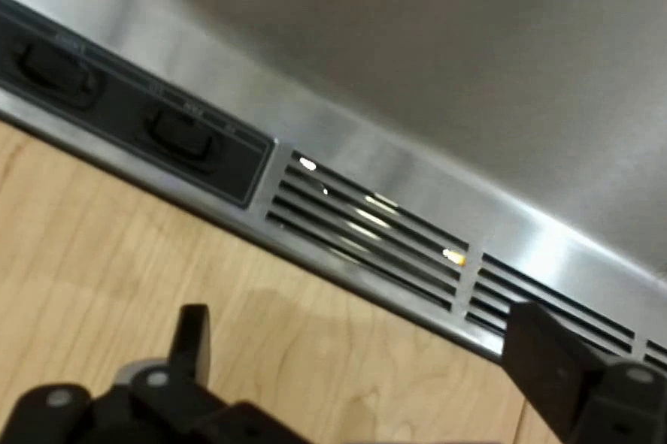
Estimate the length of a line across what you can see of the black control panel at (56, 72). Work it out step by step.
Actual size ≈ 3.0 cm
Edge pixels: (39, 107), (77, 33)
Apparent size = √((77 - 39)² + (107 - 33)²) = 83 px
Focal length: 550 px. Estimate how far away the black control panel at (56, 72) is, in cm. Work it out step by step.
Distance = focal length × actual size / apparent size = 550 × 3.0 / 83 = 19.9 cm
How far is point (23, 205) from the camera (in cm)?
18.4
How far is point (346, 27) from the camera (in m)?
0.19
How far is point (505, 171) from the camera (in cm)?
22.6
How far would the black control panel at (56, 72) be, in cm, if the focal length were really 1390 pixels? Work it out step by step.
Distance = focal length × actual size / apparent size = 1390 × 3.0 / 83 = 50.2 cm
